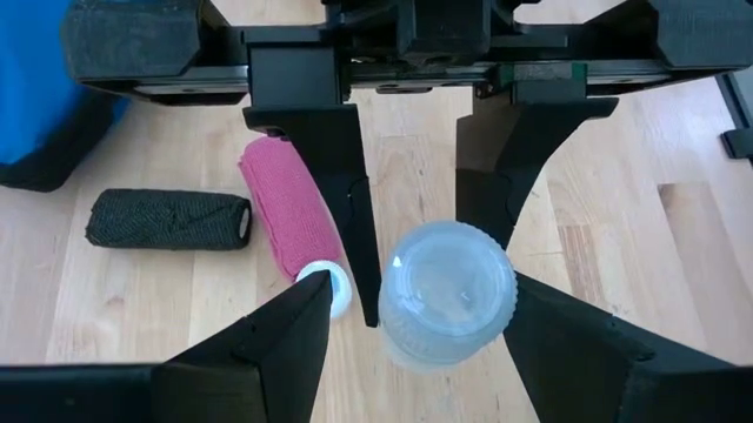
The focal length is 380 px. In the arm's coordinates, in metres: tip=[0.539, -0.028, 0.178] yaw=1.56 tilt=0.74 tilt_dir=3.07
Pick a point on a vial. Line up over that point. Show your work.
Vial: at (447, 293)
Going straight down, the gripper lands at: (414, 281)
Error right in the image: about 0.003 m
Error up in the image: about -0.008 m
Image right, in the arm's axes = (cos(yaw), sin(yaw)) = (cos(1.56), sin(1.56)) = (0.011, 1.000)
Image up, in the arm's axes = (-sin(yaw), cos(yaw)) = (-1.000, 0.011)
Move = error right * image right + error up * image up = 0.003 * (0.011, 1.000) + (-0.008) * (-1.000, 0.011) = (0.008, 0.003) m
New position = tip + move = (0.539, -0.028) + (0.008, 0.003) = (0.547, -0.025) m
Distance to move = sqrt(0.008^2 + 0.003^2) = 0.009 m
Lined up before the move (within 0.02 m)? 0.009 < 0.02, so yes
